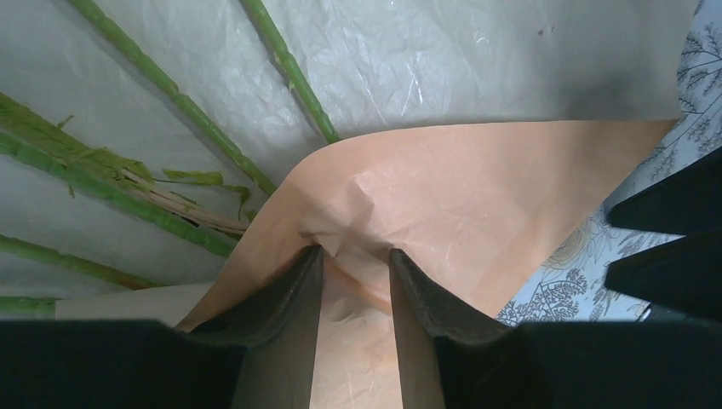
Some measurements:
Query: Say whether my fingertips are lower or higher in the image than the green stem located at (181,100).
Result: lower
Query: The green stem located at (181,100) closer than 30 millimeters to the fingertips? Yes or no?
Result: no
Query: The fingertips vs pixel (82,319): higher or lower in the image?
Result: higher
